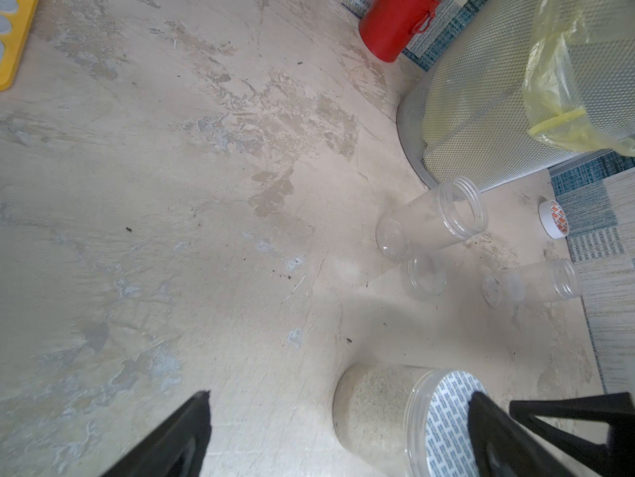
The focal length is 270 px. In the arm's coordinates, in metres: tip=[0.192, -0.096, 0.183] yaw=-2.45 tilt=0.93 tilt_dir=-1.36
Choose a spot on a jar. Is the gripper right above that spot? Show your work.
Jar: at (377, 416)
Spot straight below the gripper: (239, 350)
Gap right in the picture ≈ 0.096 m
Gap up in the picture ≈ -0.046 m
Picture right, in the arm's axes = (cos(yaw), sin(yaw)) = (cos(-2.45), sin(-2.45)) = (-0.770, -0.638)
Picture up, in the arm's axes = (-sin(yaw), cos(yaw)) = (0.638, -0.770)
Move = gap right * picture right + gap up * picture up = 0.096 * (-0.770, -0.638) + (-0.046) * (0.638, -0.770) = (-0.103, -0.026) m
Goal = tip + move = (0.192, -0.096) + (-0.103, -0.026) = (0.089, -0.122) m
Length of the move = sqrt((-0.103)^2 + (-0.026)^2) = 0.106 m
Lined up (within 0.02 m)? 0.106 >= 0.02, so no
